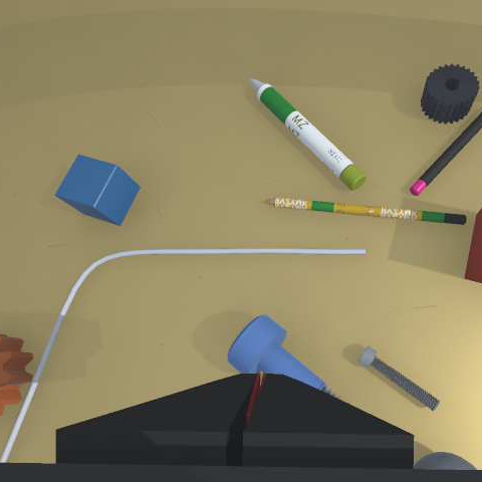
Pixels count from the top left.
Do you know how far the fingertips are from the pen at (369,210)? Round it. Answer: Approximately 7 inches.
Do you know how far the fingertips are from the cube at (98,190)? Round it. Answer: Approximately 9 inches.
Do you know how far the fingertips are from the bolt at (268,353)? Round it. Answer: Approximately 4 inches.
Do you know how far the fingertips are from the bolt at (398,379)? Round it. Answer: Approximately 5 inches.
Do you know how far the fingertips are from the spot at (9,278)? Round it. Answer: Approximately 11 inches.
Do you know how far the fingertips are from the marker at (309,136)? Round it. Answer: Approximately 9 inches.
